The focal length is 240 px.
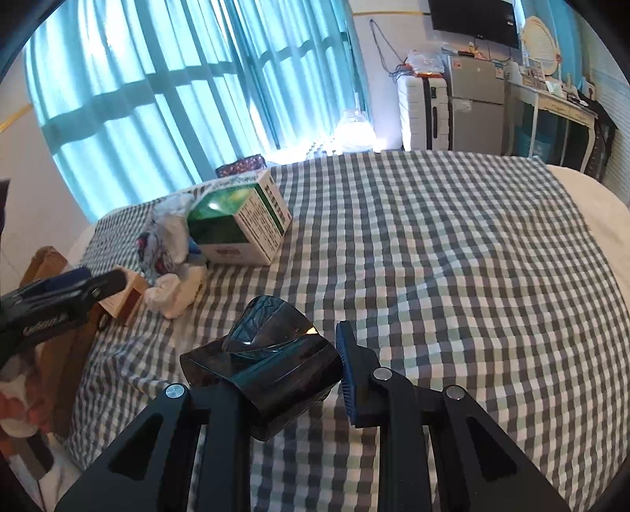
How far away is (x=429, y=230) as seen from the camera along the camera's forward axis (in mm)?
225

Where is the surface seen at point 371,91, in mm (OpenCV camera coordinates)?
(408, -1213, 1357)

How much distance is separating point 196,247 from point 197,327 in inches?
3.85

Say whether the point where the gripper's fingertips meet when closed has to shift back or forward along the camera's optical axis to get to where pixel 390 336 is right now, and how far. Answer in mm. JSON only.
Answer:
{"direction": "forward", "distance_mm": 37}

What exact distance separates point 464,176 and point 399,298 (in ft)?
0.702

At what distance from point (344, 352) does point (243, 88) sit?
197.4 cm

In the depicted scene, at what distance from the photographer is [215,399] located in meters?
0.064

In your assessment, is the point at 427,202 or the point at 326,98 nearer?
the point at 427,202

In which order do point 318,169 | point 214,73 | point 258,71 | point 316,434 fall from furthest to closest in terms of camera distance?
point 258,71 > point 214,73 > point 318,169 > point 316,434

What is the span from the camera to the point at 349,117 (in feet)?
4.092

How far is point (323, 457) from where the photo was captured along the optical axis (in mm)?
124

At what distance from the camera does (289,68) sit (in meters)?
1.365

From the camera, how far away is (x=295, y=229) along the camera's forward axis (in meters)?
0.272

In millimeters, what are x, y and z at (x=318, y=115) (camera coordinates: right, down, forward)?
(41, -1151, 1626)

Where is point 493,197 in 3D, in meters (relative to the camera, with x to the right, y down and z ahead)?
(0.225, -0.083, 0.232)

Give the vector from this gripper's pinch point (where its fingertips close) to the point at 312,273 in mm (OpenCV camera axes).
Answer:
(-2, -27, 97)

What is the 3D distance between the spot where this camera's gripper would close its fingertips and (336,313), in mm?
67

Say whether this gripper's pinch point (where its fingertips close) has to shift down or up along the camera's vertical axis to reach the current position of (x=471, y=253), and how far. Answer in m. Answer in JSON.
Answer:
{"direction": "up", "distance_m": 0.046}

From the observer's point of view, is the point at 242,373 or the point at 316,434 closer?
the point at 242,373

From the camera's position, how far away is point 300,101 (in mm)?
1561

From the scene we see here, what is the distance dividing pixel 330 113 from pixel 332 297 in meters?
1.831

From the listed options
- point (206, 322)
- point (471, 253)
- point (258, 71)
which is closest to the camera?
point (471, 253)

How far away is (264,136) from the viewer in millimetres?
1767

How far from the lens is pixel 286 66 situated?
53.23 inches

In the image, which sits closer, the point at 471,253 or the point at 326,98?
the point at 471,253

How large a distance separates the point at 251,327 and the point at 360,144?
1.375 m

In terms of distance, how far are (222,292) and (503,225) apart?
314 millimetres
